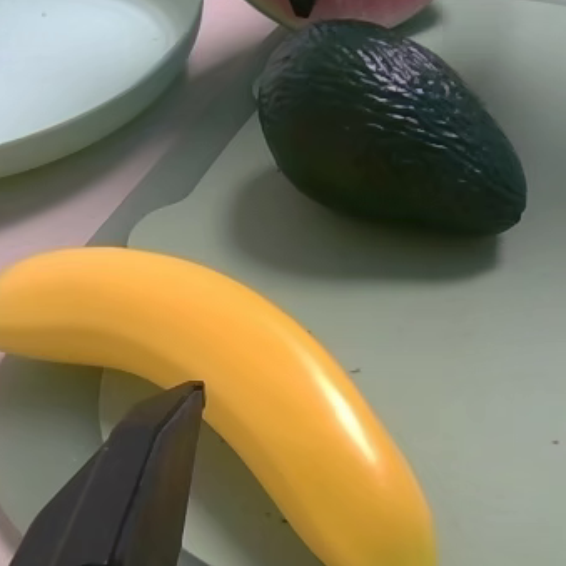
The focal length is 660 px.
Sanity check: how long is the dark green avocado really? Maybe 84 mm.
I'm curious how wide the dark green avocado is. Around 58 mm, I'd say.
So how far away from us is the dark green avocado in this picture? 206 mm or so.
